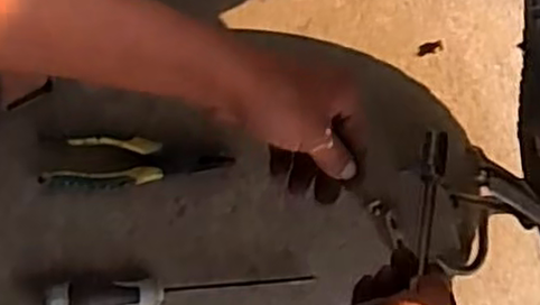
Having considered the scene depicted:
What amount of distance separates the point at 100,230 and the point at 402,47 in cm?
36.1

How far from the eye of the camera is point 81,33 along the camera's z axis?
1.389 feet

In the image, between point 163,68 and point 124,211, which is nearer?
point 163,68

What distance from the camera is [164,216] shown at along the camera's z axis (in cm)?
73.8

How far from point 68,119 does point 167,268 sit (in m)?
0.17

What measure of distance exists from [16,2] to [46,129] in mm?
343

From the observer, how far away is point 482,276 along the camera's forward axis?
0.80 meters

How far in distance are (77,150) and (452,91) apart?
39.0 cm

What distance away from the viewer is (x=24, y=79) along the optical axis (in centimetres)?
70.1

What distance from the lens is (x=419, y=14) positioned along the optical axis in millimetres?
815

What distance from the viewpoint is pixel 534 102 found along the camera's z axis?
0.65m

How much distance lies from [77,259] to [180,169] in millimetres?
128

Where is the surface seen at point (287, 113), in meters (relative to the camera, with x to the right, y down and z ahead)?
(0.011, -0.025, 0.485)

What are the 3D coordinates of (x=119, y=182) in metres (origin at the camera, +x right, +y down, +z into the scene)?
(-0.145, 0.028, 0.729)

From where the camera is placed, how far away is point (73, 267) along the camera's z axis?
2.343 ft

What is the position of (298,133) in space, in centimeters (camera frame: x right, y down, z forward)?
(1.8, -1.2, 49.6)

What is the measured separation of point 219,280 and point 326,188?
21.5 cm

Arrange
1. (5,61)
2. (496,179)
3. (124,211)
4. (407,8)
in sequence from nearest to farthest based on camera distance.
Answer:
(5,61) → (496,179) → (124,211) → (407,8)

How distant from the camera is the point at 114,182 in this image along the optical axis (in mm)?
728

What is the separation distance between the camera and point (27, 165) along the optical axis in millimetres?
713

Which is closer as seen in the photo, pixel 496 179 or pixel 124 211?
pixel 496 179

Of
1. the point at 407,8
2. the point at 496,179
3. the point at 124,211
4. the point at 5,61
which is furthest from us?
the point at 407,8

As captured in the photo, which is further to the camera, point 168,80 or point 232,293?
point 232,293
